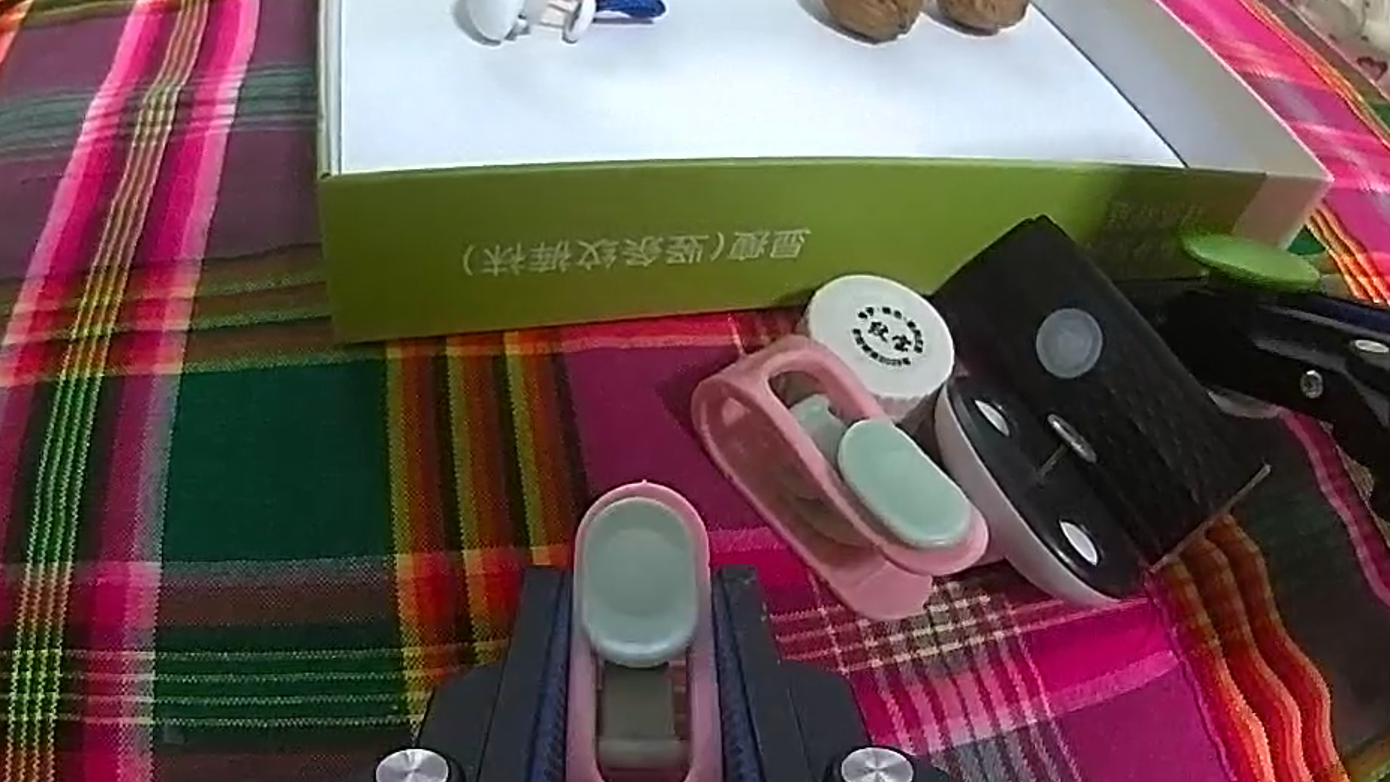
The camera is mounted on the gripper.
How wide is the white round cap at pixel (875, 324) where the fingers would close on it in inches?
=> 1.0 in
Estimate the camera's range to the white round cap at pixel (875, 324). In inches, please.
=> 6.0 in
